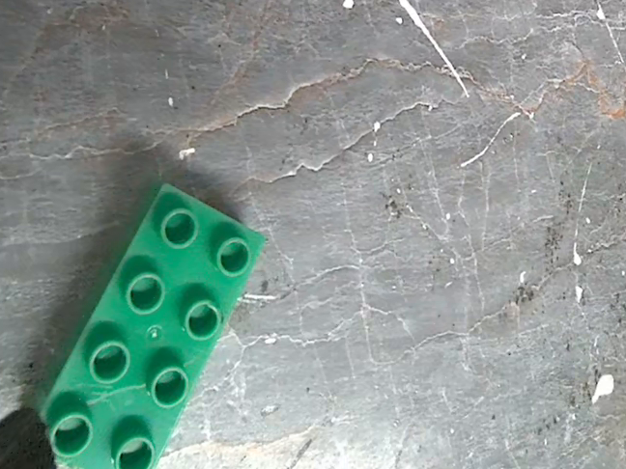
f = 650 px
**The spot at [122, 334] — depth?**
Approximately 17.2 centimetres.

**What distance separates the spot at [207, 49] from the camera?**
Approximately 18.7 centimetres.

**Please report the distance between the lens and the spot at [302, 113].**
Approximately 20.2 centimetres.

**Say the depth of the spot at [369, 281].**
Approximately 21.9 centimetres.

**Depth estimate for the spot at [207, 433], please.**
Approximately 20.5 centimetres.

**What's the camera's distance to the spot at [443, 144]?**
Approximately 22.4 centimetres.

